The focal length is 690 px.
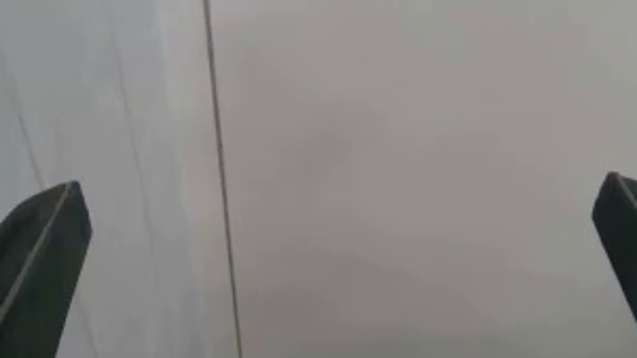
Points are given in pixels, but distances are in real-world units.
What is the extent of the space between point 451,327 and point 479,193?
200mm

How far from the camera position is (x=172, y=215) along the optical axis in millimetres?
655

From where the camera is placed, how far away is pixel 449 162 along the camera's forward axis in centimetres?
65.8

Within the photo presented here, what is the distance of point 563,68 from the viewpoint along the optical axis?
59.4 centimetres

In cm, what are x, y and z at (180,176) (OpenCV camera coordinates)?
(-13.6, -0.1, 67.7)

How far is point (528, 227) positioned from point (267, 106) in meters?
0.289

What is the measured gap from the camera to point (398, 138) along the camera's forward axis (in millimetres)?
647

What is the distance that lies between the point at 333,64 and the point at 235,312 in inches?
13.49

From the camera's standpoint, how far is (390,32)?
0.585m

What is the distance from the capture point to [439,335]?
31.92 inches

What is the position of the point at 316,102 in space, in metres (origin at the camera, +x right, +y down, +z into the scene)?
(-0.003, -0.067, 0.628)

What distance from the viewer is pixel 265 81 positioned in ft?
2.036

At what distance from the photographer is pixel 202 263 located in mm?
753

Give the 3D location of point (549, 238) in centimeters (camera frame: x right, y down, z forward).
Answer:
(23.4, 6.1, 70.9)

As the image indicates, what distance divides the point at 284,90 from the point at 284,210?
0.455 feet

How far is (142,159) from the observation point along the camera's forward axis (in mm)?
559

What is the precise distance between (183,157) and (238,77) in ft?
0.342

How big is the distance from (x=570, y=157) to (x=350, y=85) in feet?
0.709
